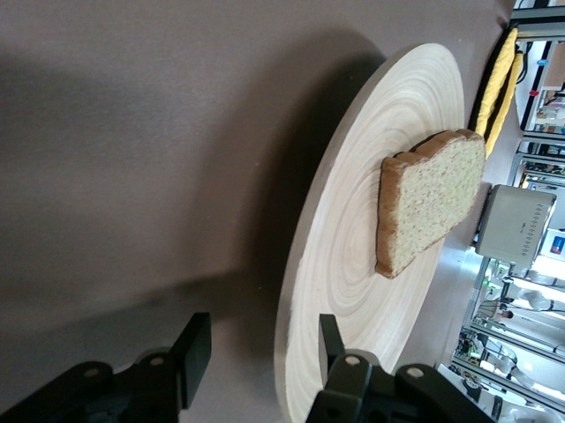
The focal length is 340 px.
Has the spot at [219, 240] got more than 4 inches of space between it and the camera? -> Yep
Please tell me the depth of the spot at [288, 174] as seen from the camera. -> 20.3 centimeters.
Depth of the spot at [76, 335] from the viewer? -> Looks like 12.4 centimeters.
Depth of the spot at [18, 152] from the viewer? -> The spot at [18, 152] sits about 9.7 centimeters away.
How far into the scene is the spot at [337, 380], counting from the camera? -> Roughly 10.5 centimeters.
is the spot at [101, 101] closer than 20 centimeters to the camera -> Yep
